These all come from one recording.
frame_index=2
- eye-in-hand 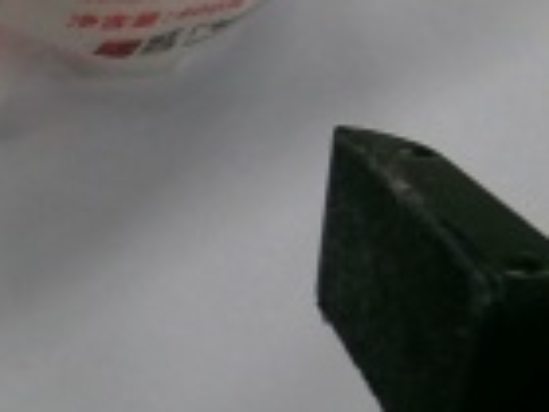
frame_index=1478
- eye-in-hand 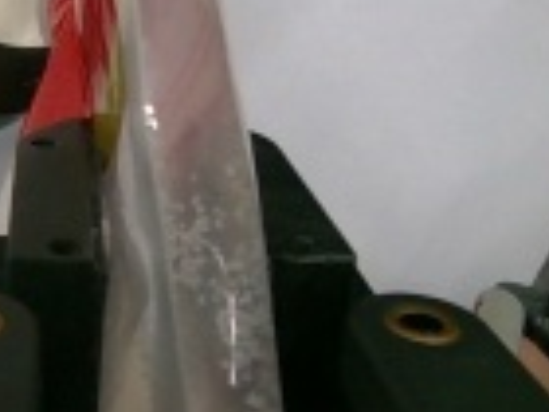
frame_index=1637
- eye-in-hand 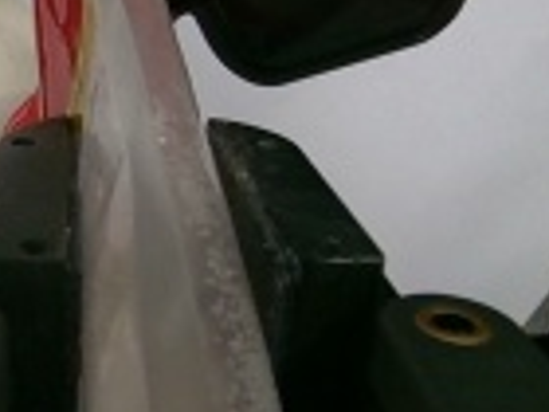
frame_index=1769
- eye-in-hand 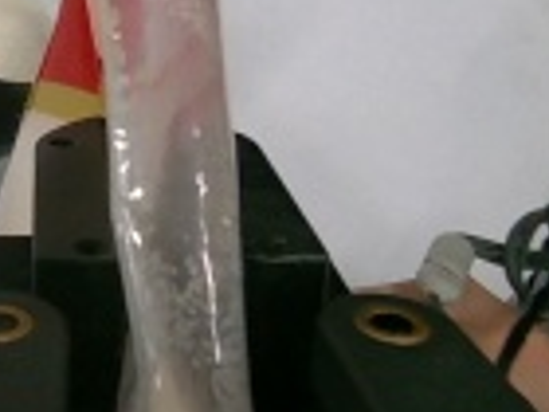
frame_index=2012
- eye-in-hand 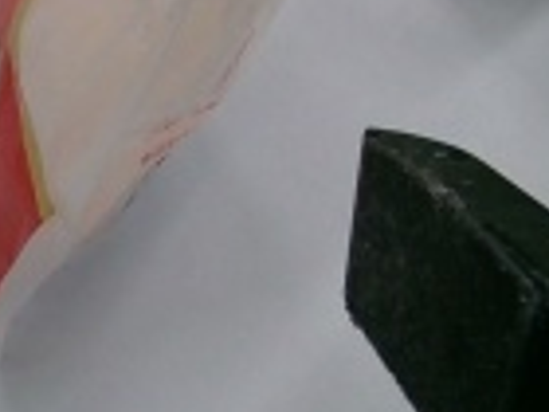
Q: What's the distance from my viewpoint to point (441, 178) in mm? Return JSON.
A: {"estimate_mm": 99}
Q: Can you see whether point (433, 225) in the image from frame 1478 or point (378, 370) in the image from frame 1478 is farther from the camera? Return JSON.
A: {"estimate": "point (433, 225) in the image from frame 1478"}
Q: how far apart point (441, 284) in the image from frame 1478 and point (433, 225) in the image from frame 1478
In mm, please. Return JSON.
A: {"estimate_mm": 23}
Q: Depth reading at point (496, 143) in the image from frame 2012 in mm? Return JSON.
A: {"estimate_mm": 277}
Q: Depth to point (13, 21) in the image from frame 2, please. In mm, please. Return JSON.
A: {"estimate_mm": 147}
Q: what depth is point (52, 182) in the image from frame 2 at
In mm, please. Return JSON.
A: {"estimate_mm": 176}
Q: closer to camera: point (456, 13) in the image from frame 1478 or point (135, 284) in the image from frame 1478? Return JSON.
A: {"estimate": "point (135, 284) in the image from frame 1478"}
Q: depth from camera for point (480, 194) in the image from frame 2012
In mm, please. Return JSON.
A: {"estimate_mm": 96}
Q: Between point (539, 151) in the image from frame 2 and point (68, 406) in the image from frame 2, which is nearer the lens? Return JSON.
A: {"estimate": "point (68, 406) in the image from frame 2"}
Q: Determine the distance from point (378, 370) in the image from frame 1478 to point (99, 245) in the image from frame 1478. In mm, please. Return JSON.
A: {"estimate_mm": 30}
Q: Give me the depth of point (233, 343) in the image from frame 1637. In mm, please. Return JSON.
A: {"estimate_mm": 73}
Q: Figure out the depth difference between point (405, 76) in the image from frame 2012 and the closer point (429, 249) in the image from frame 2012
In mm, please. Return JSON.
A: {"estimate_mm": 176}
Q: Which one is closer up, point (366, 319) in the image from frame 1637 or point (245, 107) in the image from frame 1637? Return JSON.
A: {"estimate": "point (366, 319) in the image from frame 1637"}
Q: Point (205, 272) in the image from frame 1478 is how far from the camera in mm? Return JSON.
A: {"estimate_mm": 74}
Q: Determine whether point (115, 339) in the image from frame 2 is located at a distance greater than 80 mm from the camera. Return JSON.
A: {"estimate": true}
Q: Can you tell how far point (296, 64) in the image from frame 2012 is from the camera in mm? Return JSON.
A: {"estimate_mm": 255}
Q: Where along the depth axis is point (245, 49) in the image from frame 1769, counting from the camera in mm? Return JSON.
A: {"estimate_mm": 349}
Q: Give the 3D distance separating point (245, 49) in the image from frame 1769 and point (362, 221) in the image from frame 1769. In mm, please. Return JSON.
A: {"estimate_mm": 84}
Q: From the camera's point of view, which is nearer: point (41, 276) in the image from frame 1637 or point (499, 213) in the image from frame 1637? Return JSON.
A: {"estimate": "point (41, 276) in the image from frame 1637"}
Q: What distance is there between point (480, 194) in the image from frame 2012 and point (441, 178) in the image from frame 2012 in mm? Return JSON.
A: {"estimate_mm": 5}
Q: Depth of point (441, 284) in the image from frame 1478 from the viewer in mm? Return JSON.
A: {"estimate_mm": 357}
